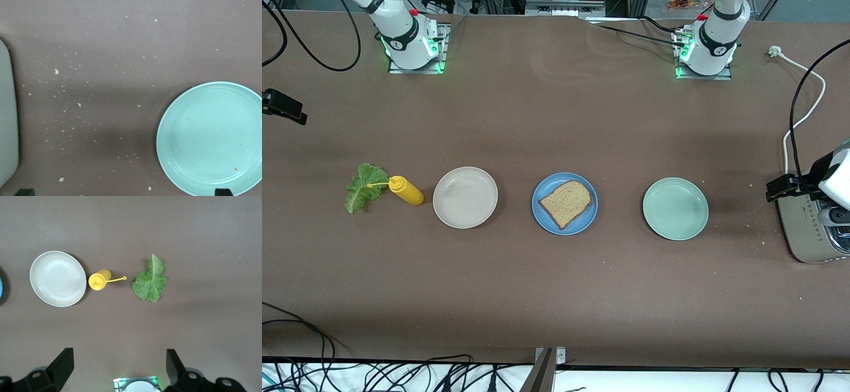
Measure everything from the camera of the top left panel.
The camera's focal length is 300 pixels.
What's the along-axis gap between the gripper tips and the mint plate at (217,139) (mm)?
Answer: 339
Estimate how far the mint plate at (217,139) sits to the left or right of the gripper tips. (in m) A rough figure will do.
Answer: right 0.13
